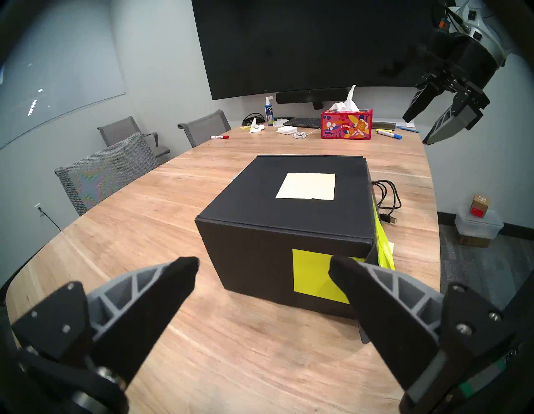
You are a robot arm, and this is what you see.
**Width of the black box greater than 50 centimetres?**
no

